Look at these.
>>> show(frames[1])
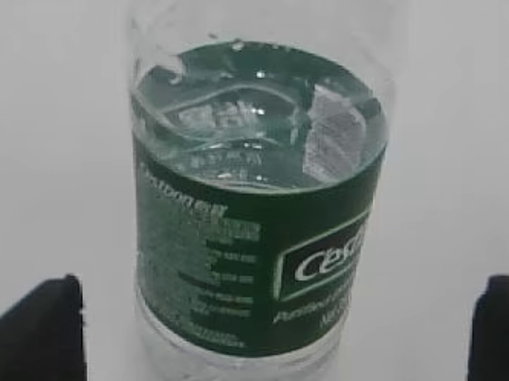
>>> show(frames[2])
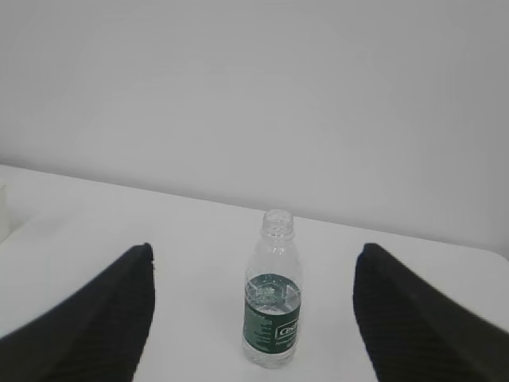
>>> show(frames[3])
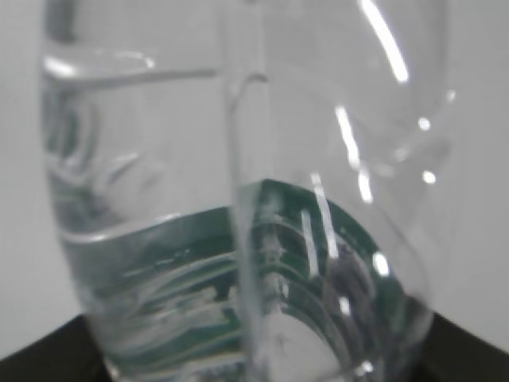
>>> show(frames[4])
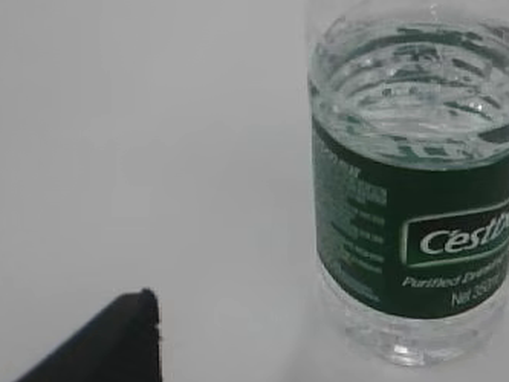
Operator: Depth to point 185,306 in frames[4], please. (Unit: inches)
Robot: 9.9 inches
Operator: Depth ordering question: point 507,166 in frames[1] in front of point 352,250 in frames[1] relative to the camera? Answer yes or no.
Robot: no
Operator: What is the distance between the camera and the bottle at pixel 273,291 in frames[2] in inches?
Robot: 14.8 inches
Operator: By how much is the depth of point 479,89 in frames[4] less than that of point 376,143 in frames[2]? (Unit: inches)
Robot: 18.2 inches
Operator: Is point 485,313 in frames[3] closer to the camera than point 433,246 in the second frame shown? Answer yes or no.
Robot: yes
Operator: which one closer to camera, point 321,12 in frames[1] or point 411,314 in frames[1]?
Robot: point 411,314 in frames[1]
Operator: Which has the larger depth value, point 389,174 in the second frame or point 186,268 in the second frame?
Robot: point 389,174 in the second frame
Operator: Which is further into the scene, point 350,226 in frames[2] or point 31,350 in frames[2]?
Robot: point 350,226 in frames[2]
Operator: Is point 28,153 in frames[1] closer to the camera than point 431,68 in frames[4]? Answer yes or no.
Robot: no
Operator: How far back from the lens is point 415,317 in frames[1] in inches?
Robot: 9.3 inches
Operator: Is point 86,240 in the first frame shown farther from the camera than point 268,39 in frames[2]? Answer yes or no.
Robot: no
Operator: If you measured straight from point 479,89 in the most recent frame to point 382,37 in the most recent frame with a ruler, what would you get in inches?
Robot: 1.0 inches
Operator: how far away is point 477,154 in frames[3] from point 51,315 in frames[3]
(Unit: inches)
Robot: 14.3 inches
